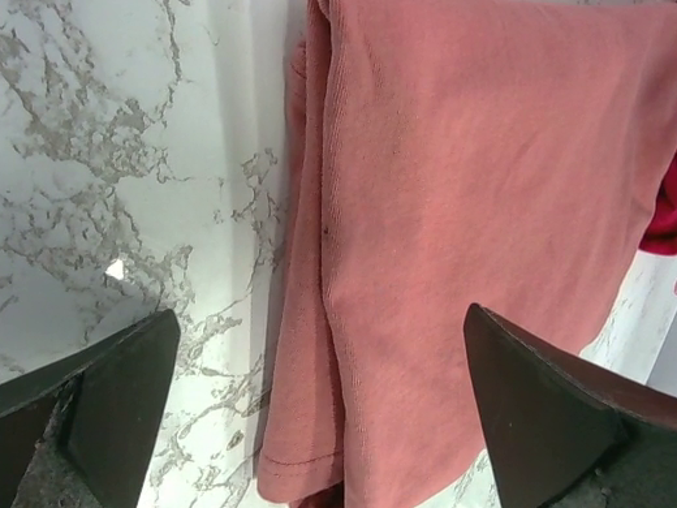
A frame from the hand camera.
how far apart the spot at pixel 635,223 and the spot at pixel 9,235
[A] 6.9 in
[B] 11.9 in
B
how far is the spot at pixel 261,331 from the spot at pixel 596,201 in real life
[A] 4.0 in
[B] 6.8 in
B
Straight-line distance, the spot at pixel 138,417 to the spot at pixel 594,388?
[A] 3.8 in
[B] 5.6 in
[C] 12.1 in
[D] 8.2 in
A
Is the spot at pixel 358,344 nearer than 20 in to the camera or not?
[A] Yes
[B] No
A
